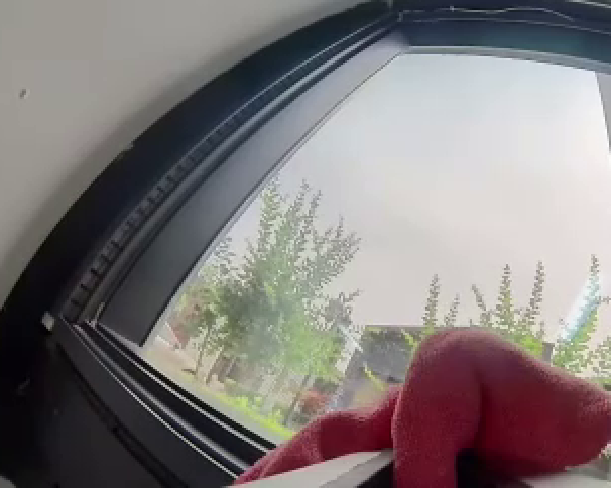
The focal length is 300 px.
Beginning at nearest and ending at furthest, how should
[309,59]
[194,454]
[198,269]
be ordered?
[194,454], [198,269], [309,59]

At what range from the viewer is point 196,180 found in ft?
1.099

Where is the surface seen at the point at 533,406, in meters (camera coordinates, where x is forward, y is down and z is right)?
(0.065, 0.049, 0.067)

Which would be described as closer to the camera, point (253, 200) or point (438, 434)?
point (438, 434)

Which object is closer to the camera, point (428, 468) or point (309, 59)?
point (428, 468)

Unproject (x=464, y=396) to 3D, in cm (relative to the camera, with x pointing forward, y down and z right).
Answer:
(7.7, 4.7, 4.7)

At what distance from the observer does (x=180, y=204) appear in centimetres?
32.5

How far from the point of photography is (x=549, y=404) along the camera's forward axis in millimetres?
63

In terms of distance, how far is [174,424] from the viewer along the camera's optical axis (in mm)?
136

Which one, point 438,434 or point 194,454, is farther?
point 194,454

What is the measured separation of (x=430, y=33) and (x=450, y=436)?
0.738 m

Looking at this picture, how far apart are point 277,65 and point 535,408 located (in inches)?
18.42

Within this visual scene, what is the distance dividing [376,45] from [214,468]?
2.098ft

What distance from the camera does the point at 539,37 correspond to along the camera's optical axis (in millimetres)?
425

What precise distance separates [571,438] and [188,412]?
0.171m

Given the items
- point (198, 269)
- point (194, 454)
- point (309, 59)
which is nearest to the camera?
point (194, 454)

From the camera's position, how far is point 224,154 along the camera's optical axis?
0.356 meters

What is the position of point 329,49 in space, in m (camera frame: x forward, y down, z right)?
(0.448, -0.292, 0.017)

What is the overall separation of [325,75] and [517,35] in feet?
1.250

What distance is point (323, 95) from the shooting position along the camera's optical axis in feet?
1.513

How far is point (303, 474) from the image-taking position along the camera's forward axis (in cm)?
7.2

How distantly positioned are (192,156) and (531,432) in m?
0.351

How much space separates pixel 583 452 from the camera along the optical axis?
49 millimetres
